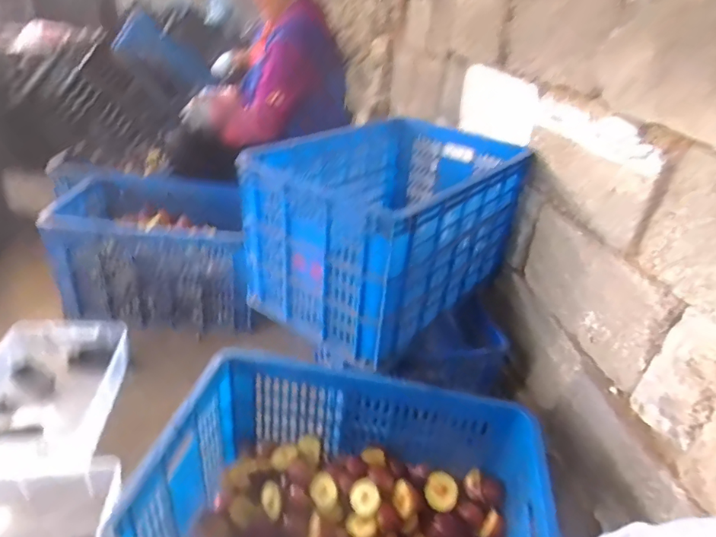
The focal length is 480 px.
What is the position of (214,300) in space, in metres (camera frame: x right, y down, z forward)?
(-0.388, 0.085, 1.292)

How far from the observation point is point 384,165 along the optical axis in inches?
46.41

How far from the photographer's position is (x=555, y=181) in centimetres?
94.9

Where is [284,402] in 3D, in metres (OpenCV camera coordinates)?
(-0.135, 0.244, 0.871)

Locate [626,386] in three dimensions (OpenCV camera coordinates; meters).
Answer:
(0.422, 0.186, 0.764)

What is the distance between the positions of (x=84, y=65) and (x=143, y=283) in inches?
36.30

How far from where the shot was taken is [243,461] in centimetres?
87.5

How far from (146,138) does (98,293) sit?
71.9 centimetres

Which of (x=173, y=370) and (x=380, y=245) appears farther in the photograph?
(x=173, y=370)

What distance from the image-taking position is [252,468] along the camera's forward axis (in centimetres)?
85.3

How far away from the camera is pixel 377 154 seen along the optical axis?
1161mm

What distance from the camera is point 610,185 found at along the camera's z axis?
800mm

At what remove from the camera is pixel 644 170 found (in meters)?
0.730

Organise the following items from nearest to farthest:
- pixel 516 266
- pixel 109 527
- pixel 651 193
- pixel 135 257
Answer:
1. pixel 109 527
2. pixel 651 193
3. pixel 516 266
4. pixel 135 257

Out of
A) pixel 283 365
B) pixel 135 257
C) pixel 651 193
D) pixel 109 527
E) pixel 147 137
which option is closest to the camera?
pixel 109 527

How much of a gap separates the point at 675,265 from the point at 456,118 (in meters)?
0.926

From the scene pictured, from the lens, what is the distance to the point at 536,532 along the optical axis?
2.134 ft

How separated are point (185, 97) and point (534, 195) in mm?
1495

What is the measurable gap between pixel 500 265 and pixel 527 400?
1.163ft

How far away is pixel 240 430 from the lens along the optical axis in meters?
0.900

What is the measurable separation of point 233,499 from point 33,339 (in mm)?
668

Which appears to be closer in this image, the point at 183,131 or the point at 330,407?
the point at 330,407

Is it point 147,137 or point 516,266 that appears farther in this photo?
point 147,137
